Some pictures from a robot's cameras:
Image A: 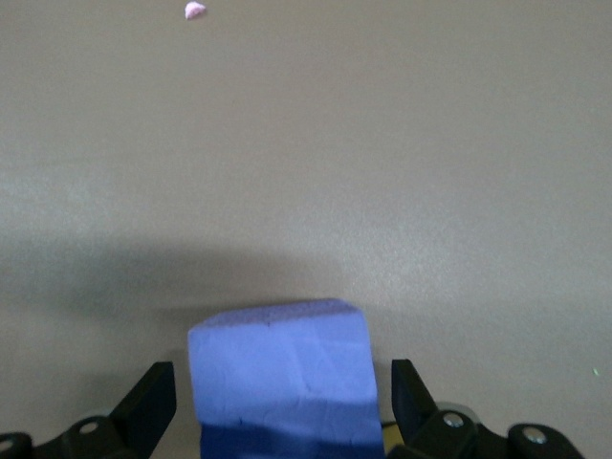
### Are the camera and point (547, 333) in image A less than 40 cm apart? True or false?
true

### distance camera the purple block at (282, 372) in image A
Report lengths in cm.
11.0

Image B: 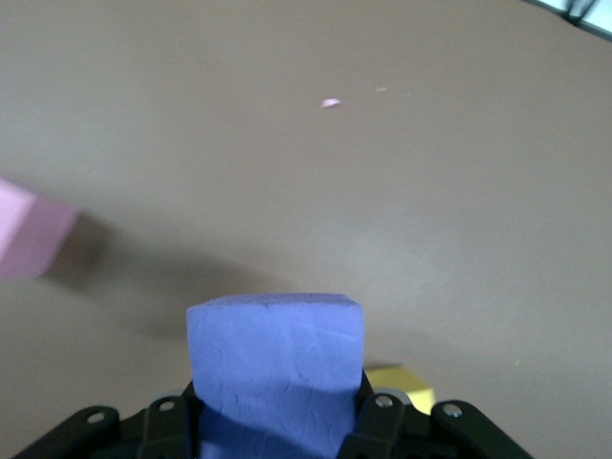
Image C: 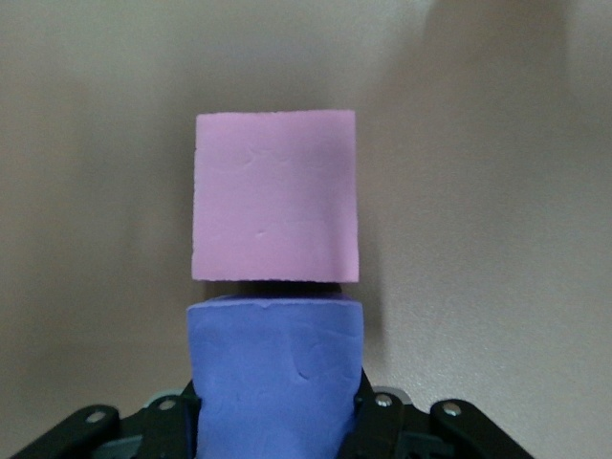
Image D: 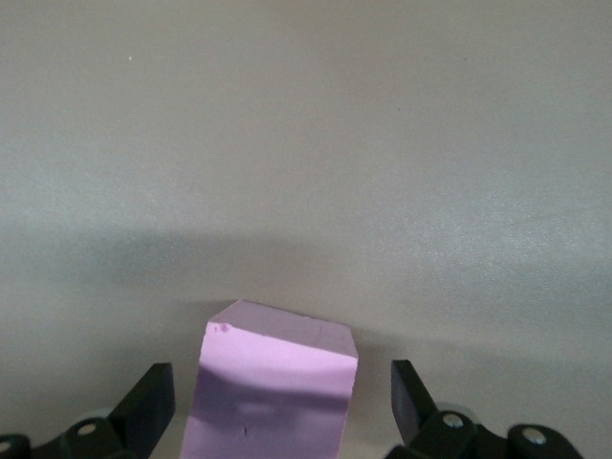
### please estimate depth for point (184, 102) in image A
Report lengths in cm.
18.2

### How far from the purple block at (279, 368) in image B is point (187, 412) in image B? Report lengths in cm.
3.0

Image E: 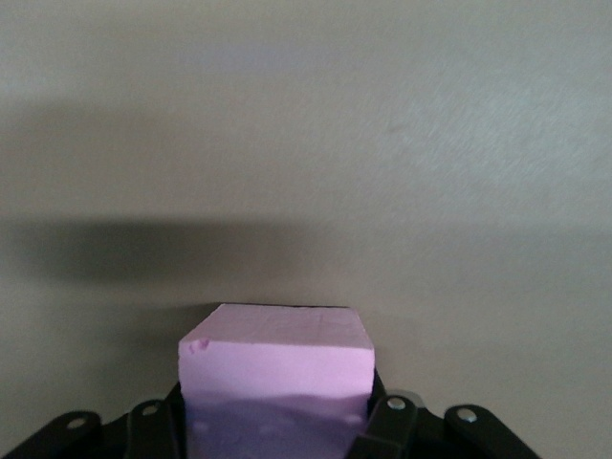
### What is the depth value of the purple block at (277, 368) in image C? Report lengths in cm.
11.3

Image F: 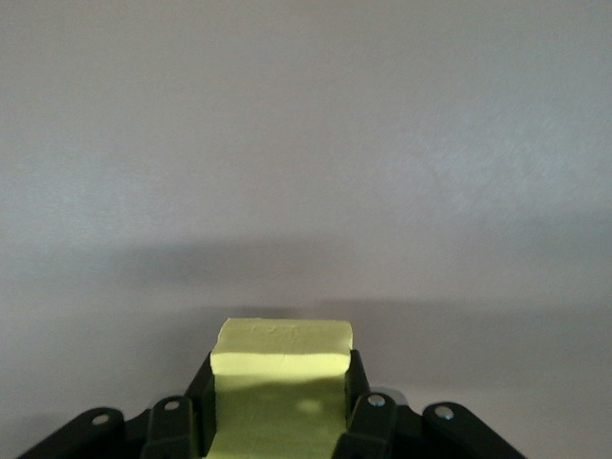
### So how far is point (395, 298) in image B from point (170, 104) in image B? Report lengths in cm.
24.5

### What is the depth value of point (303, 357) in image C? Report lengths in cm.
11.3

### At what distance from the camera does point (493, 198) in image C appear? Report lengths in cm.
18.1

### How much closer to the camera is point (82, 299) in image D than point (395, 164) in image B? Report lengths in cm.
10.4

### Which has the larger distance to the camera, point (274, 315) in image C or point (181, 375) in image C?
point (181, 375) in image C

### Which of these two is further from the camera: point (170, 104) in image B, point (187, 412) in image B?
point (170, 104) in image B

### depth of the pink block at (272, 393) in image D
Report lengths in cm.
14.8

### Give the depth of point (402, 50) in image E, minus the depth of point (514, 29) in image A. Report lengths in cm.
-3.4

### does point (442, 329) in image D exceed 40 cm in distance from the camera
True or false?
false

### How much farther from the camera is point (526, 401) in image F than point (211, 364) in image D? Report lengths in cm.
9.8

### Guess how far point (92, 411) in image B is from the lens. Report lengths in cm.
11.0

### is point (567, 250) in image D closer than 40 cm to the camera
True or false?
true

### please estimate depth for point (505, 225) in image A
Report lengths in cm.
18.6

